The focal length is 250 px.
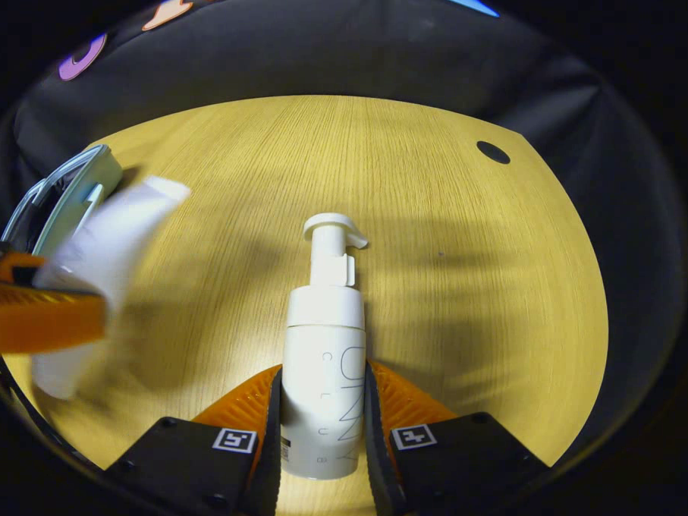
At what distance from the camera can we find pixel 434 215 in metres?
0.212

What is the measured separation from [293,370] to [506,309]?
17.2 cm

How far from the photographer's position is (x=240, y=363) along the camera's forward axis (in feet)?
0.465

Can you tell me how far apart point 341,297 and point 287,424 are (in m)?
0.083

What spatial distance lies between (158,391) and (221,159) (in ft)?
0.960

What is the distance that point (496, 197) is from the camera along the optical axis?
9.16 inches

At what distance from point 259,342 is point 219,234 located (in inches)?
4.48

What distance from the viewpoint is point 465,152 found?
27.8 centimetres

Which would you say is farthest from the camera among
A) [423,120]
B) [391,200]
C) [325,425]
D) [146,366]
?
[423,120]

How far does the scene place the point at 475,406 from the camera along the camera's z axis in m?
0.127

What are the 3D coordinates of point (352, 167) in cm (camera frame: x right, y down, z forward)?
(1.0, -11.0, 24.4)

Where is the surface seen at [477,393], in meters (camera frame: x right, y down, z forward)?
(0.101, 0.110, 0.132)

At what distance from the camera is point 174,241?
0.190m

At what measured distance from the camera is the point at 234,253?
0.611 ft

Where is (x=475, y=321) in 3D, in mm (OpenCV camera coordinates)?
(102, 54, 162)

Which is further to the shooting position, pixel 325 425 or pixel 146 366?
pixel 146 366

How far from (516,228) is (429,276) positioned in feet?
0.444

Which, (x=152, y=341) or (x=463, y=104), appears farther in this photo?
(x=463, y=104)

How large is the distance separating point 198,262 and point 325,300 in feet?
0.428

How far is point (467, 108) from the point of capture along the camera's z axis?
39.0 cm

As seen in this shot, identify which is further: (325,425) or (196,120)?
(196,120)

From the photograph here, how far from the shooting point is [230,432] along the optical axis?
0.188ft

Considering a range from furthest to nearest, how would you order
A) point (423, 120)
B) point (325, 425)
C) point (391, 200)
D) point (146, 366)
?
point (423, 120) → point (391, 200) → point (146, 366) → point (325, 425)
